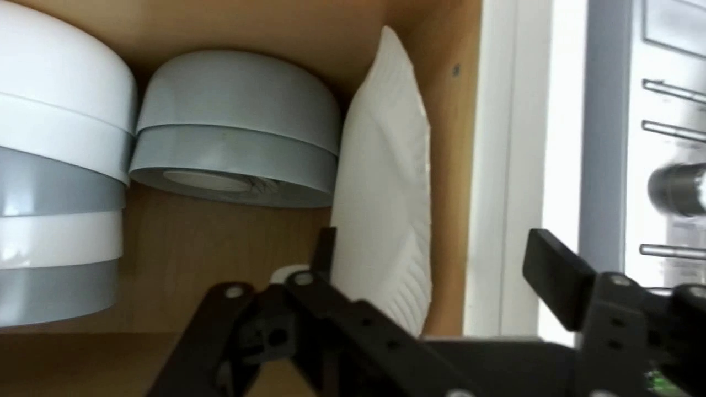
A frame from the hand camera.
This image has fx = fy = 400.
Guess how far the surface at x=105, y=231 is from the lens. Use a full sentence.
The estimated depth of the surface at x=105, y=231 from the camera is 305 mm.
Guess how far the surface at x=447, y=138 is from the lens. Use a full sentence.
The estimated depth of the surface at x=447, y=138 from the camera is 207 mm.
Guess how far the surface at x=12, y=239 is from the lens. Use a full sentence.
The estimated depth of the surface at x=12, y=239 from the camera is 246 mm.
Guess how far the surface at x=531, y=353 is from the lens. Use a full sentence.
The estimated depth of the surface at x=531, y=353 from the camera is 90 mm.
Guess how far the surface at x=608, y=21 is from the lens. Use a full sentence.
The estimated depth of the surface at x=608, y=21 from the camera is 216 mm.
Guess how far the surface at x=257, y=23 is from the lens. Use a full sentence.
The estimated depth of the surface at x=257, y=23 from the camera is 271 mm.
